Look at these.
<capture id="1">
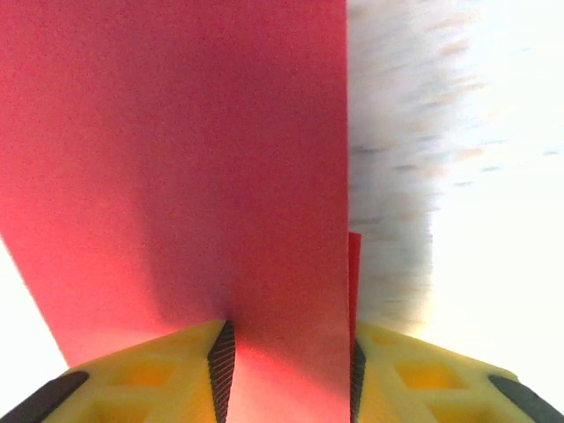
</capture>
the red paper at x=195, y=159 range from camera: 0.073m
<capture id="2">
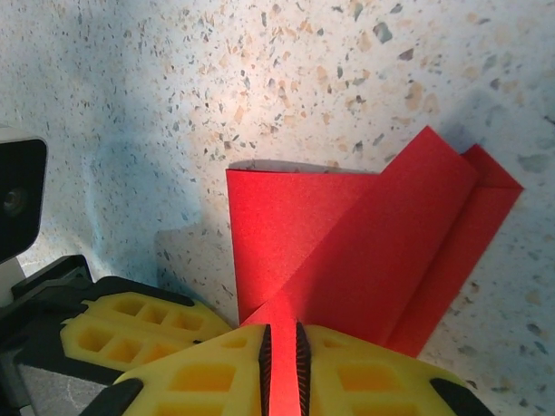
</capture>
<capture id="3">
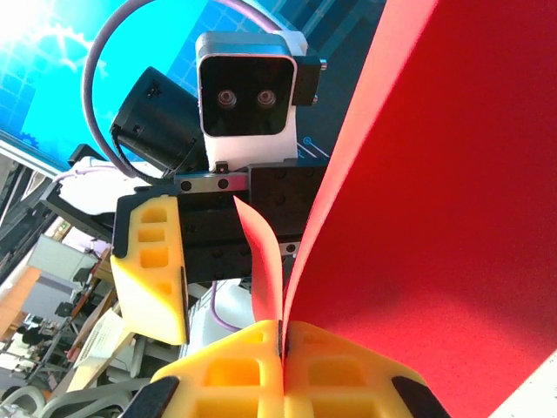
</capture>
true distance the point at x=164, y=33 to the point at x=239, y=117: 0.532m
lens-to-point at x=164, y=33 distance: 0.587m
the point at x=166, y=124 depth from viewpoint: 0.225m
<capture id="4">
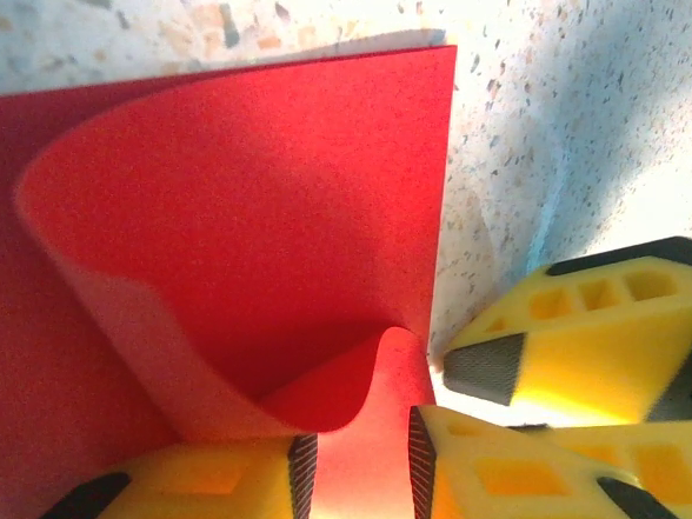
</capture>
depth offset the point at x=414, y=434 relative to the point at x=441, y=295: -0.028m
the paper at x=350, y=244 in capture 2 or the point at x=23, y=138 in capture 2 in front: the paper at x=350, y=244 in capture 2
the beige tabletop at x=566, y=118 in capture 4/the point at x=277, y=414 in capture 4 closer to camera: the point at x=277, y=414 in capture 4
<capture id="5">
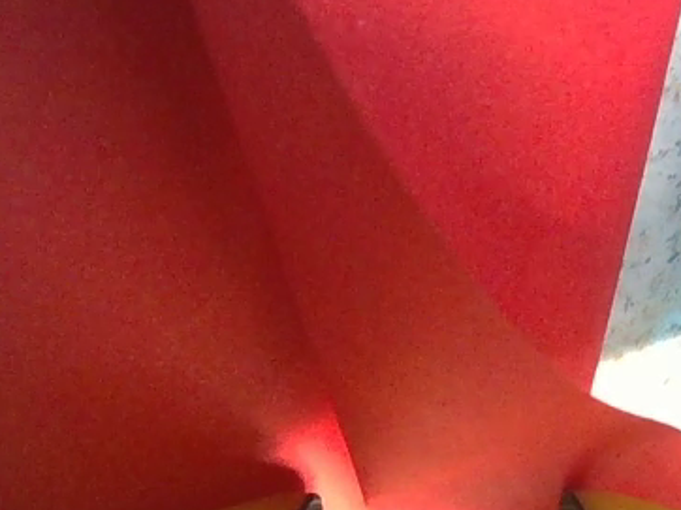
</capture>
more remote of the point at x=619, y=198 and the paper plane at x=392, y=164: the point at x=619, y=198
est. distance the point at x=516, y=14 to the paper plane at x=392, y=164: 0.023m
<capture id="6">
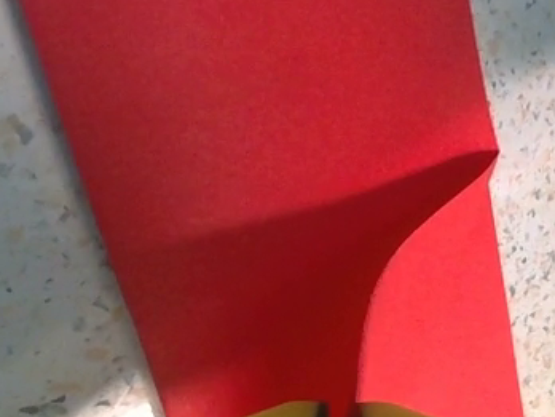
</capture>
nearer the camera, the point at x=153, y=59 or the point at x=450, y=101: the point at x=153, y=59
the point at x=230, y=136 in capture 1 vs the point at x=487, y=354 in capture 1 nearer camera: the point at x=230, y=136 in capture 1
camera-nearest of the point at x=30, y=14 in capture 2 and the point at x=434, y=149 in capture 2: the point at x=434, y=149 in capture 2
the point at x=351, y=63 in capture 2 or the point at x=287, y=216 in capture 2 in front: the point at x=351, y=63 in capture 2
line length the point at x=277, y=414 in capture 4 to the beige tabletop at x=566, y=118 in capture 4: 0.107m
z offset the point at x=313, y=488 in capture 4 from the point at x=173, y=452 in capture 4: 0.033m
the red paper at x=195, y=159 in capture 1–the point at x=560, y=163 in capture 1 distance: 0.076m
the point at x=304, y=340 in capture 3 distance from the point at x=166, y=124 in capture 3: 0.189m
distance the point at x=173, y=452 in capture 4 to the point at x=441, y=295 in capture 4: 0.069m
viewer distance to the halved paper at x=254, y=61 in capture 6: 0.114m
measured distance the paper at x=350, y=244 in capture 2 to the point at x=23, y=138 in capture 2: 0.105m
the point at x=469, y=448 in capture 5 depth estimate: 0.090m
